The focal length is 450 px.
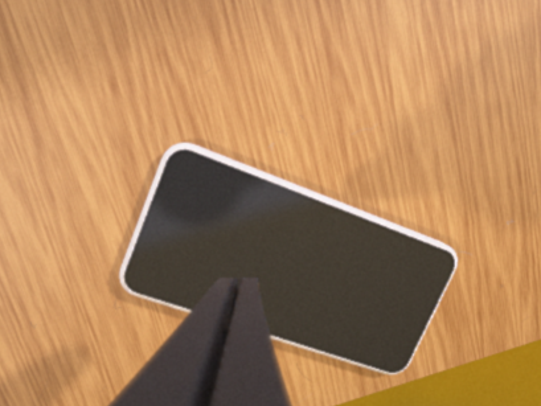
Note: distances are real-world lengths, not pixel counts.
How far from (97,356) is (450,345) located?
16.9 cm

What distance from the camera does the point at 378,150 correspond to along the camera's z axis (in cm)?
20.0

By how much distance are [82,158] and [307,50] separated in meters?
0.10

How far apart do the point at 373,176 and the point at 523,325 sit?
114mm

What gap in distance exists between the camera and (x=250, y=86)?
18.6 cm

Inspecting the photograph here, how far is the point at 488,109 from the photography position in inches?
8.00

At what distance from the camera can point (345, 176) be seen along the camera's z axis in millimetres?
200

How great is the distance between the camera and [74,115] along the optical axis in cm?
17.9

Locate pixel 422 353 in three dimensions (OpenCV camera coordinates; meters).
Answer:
(0.076, 0.075, 0.225)

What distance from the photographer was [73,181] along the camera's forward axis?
18.5cm

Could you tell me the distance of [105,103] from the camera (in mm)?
180

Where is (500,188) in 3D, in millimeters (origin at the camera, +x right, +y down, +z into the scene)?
(108, -7, 212)

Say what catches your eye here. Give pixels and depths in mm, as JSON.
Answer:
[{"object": "phone", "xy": [296, 255], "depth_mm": 196}]

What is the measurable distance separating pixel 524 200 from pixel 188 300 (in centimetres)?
16.3

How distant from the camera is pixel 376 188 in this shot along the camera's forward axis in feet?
0.67
